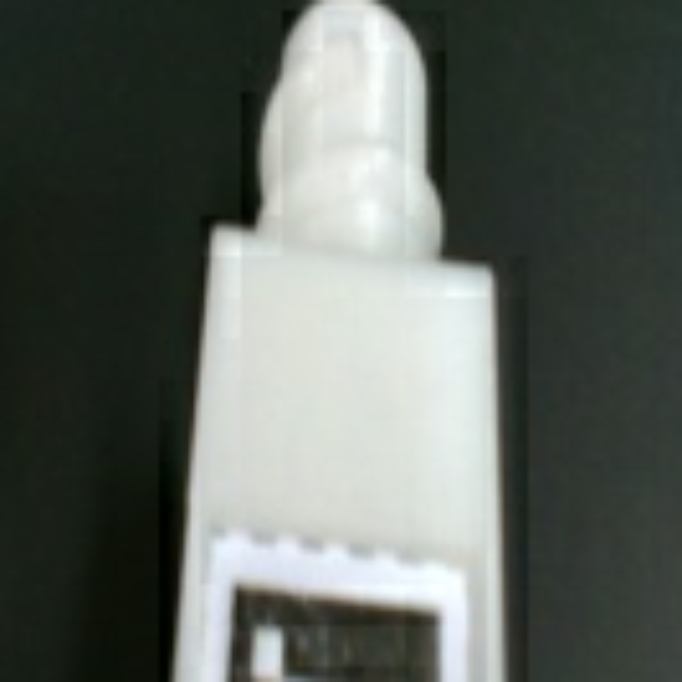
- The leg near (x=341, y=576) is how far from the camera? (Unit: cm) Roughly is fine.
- 7 centimetres
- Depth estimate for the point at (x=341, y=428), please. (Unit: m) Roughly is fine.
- 0.08 metres
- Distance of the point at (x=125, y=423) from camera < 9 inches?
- Yep
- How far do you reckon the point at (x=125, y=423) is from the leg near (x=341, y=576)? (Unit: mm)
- 48 millimetres
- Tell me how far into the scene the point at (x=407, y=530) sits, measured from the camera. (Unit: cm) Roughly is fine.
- 8 centimetres
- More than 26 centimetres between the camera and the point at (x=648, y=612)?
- Nope
